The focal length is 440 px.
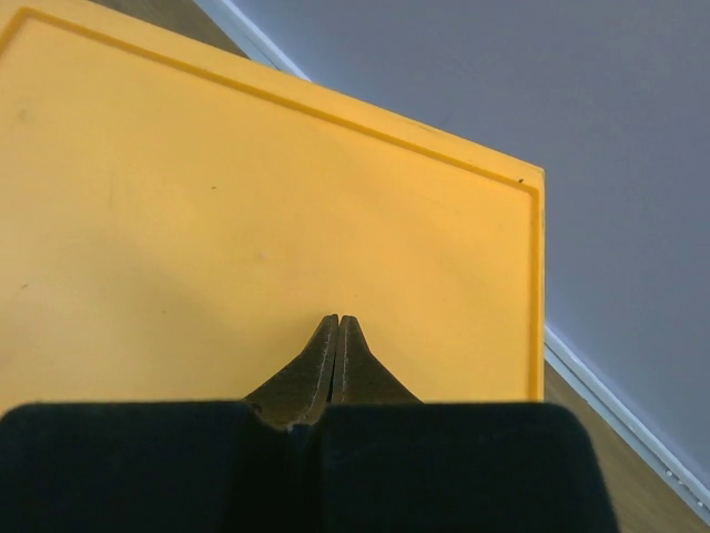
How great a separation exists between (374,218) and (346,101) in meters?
0.054

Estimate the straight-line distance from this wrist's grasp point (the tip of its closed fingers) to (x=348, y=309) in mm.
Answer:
13

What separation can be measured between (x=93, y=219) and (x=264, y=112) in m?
0.076

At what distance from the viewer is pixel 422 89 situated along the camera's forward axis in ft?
1.010

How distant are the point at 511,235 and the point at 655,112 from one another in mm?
108

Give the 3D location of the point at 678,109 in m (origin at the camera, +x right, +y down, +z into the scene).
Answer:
(0.157, -0.078, 0.211)

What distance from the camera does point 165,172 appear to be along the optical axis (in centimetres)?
15.5

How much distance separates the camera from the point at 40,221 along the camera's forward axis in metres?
0.138

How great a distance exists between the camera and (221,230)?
0.509 ft

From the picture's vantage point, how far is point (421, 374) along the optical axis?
16.0cm

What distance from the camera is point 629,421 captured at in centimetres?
35.3

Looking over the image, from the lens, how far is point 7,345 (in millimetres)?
125

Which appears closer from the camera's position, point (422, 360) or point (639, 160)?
point (422, 360)

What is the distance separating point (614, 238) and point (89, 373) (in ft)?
0.964

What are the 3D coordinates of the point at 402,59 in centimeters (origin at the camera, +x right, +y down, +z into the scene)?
(3.1, -14.6, 30.3)

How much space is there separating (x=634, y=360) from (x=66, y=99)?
387 millimetres

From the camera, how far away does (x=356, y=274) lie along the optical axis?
16.6 centimetres

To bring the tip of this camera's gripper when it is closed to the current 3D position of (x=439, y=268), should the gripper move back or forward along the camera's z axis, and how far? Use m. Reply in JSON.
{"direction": "forward", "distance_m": 0.028}

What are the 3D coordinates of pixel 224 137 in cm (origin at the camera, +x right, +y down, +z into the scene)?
(-5.1, -5.1, 16.7)

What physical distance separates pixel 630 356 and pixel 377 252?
26.8 cm

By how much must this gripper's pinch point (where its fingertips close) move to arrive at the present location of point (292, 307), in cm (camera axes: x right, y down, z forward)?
(-1.7, -0.6, 0.6)

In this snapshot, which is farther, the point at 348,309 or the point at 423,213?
the point at 423,213

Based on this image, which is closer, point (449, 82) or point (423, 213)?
point (423, 213)

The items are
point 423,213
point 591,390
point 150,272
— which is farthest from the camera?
point 591,390

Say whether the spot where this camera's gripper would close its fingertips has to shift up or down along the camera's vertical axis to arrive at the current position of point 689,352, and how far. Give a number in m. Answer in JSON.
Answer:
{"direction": "down", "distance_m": 0.038}

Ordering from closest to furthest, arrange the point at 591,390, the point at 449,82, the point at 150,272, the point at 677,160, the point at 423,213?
1. the point at 150,272
2. the point at 423,213
3. the point at 677,160
4. the point at 449,82
5. the point at 591,390

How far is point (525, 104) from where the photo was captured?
0.264 metres
